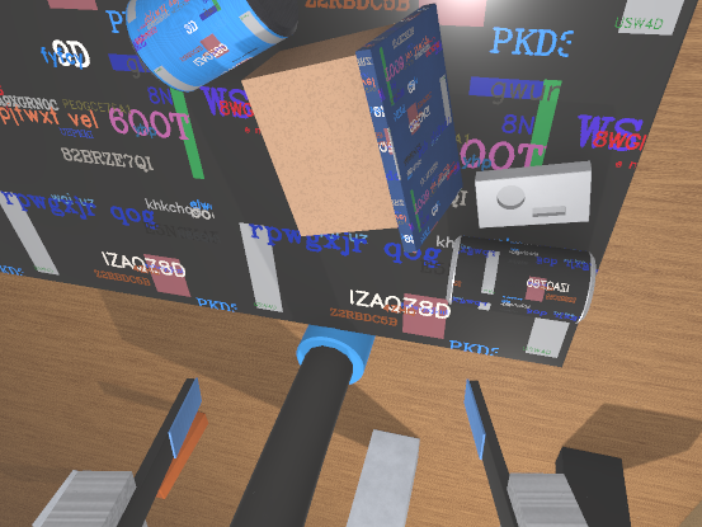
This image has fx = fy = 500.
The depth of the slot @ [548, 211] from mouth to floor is 0.5 cm.
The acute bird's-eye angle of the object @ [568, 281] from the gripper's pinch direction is 1°.
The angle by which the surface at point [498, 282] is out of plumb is 63°.
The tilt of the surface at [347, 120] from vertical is 90°.
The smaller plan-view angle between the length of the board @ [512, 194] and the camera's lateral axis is 14°.
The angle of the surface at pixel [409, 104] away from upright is 14°.
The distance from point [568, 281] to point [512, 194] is 8.8 cm.
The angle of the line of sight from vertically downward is 40°.
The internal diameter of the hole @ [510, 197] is 2.3 cm.
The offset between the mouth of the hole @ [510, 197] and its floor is 0.7 cm.
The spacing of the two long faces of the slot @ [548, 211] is 0.9 cm.
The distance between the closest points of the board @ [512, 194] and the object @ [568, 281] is 1.0 cm.
